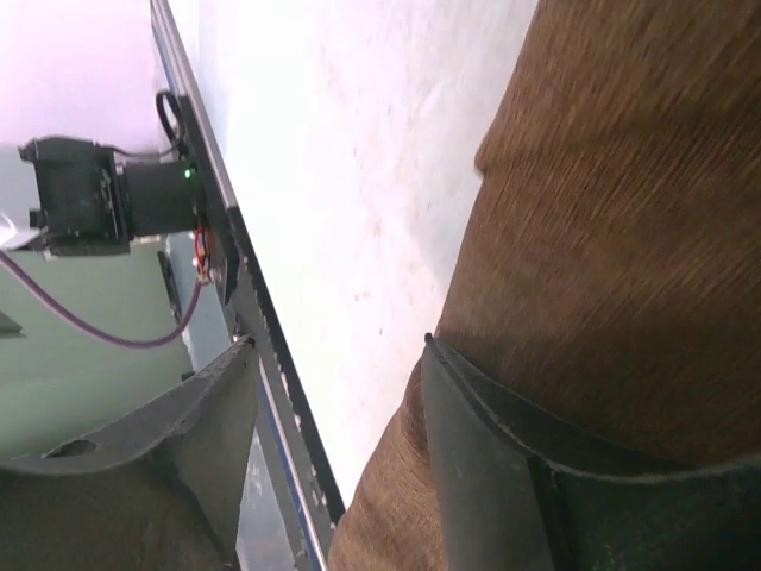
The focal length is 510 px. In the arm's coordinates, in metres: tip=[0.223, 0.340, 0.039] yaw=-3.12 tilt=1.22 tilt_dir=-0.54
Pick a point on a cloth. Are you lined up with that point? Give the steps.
Cloth: pixel (647, 303)
Spot straight below the gripper: (425, 326)
Error right in the image: about 0.073 m
Error up in the image: about 0.037 m
Image right, in the arm's axes = (cos(yaw), sin(yaw)) = (cos(-3.12), sin(-3.12)) = (-1.000, -0.022)
Image up, in the arm's axes = (-sin(yaw), cos(yaw)) = (0.022, -1.000)
Move = error right * image right + error up * image up = 0.073 * (-1.000, -0.022) + 0.037 * (0.022, -1.000) = (-0.072, -0.039) m
New position = tip + move = (0.223, 0.340) + (-0.072, -0.039) = (0.151, 0.301) m
Length of the move = sqrt((-0.072)^2 + (-0.039)^2) = 0.082 m
Lined up (within 0.02 m)? 0.082 >= 0.02, so no
